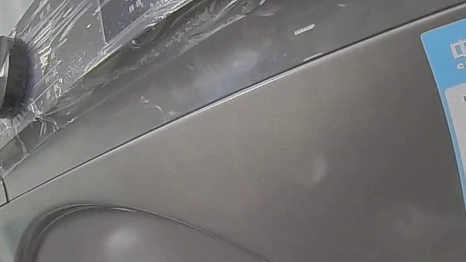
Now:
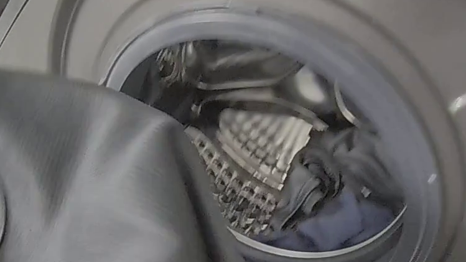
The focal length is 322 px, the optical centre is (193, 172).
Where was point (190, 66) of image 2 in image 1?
hidden
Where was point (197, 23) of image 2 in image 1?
out of view
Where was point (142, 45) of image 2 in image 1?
out of view
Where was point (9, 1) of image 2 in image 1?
out of view
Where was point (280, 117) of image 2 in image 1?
out of view
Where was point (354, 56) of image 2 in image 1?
out of view
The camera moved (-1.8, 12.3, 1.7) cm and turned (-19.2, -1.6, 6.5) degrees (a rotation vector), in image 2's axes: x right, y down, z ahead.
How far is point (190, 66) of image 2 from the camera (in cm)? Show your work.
Match in image 1: hidden, so can't triangulate
Depth by eye ≈ 58.3 cm
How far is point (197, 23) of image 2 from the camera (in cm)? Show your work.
Match in image 1: out of view, so can't triangulate
Depth by eye ≈ 20.2 cm
